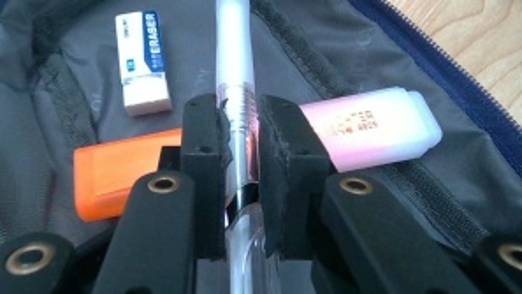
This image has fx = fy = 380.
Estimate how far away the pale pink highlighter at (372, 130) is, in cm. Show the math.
Physical span ≈ 2.4 cm
Endpoints: (366, 94), (379, 165)
Span in pixels = √((379 − 366)² + (165 − 94)²) = 72 px
Depth = focal length × physical span ÷ span in pixels = 380 × 2.4 ÷ 72 = 12.7 cm
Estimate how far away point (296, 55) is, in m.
0.155
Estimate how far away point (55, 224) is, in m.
0.126
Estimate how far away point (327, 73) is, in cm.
15.1
